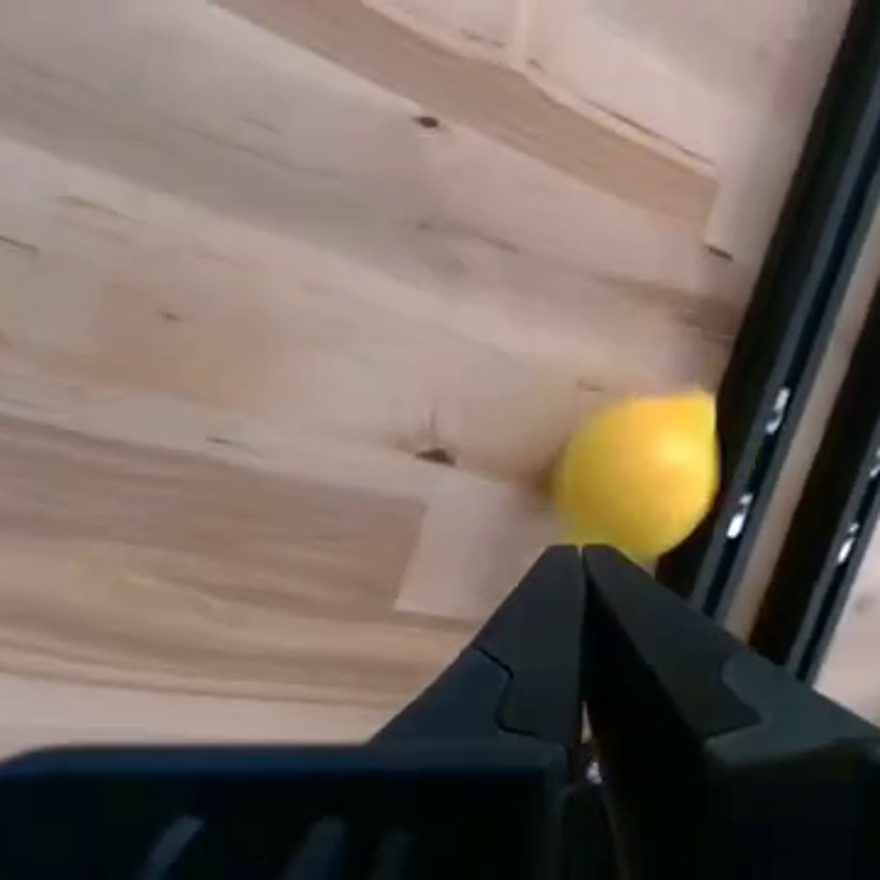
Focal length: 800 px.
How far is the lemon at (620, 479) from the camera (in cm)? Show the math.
Real size: about 5.1 cm
Edge pixels: (551, 479), (717, 479)
Size in pixels = 717 - 551 = 166 px
Distance = focal length * real size / size in pixels = 800 * 5.1 / 166 = 24.6 cm
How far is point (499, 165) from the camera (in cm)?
21.7
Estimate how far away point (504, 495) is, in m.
0.24
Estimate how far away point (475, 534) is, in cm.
24.1
